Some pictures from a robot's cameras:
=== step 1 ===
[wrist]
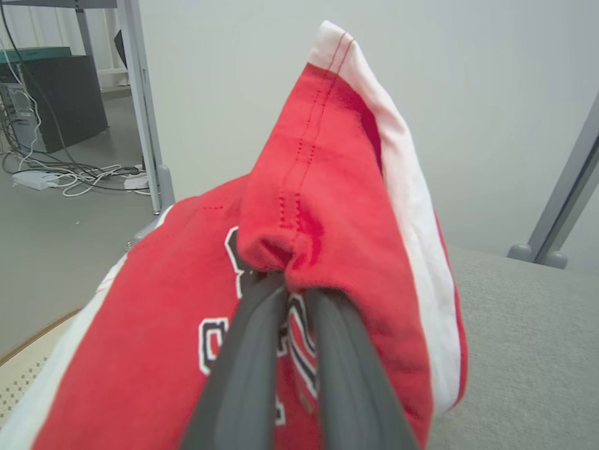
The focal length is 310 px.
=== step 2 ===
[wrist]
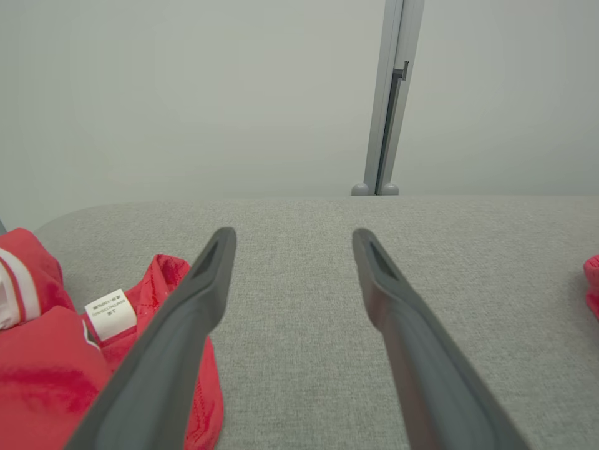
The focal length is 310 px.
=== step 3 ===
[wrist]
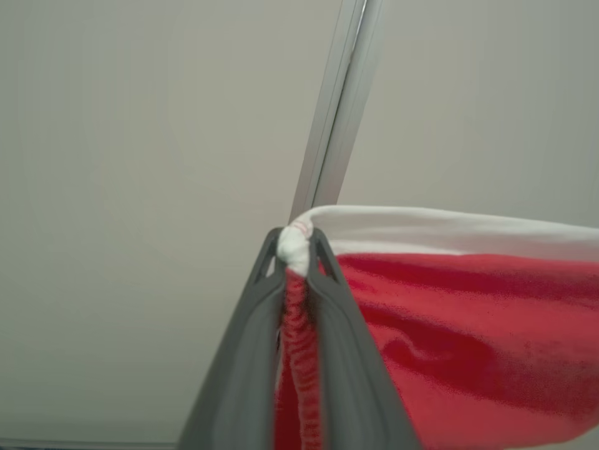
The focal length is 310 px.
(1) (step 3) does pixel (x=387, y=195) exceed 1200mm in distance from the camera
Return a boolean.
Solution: false
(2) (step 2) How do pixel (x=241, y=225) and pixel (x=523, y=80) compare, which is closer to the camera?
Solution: It's pixel (x=241, y=225).
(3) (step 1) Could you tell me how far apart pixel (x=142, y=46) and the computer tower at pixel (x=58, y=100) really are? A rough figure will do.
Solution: Roughly 1291mm.
